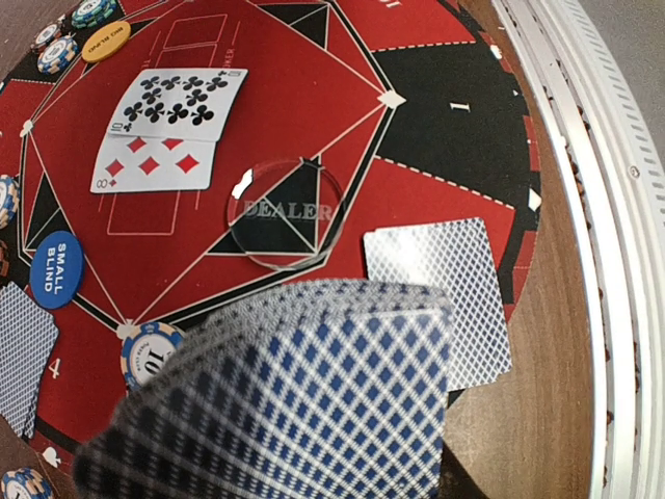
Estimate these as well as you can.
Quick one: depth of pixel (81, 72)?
0.204 m.
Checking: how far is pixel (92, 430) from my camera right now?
0.147 m.
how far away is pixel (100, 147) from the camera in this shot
0.187 m.
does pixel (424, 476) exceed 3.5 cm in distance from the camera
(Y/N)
Y.
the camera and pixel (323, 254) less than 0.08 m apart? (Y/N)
N.
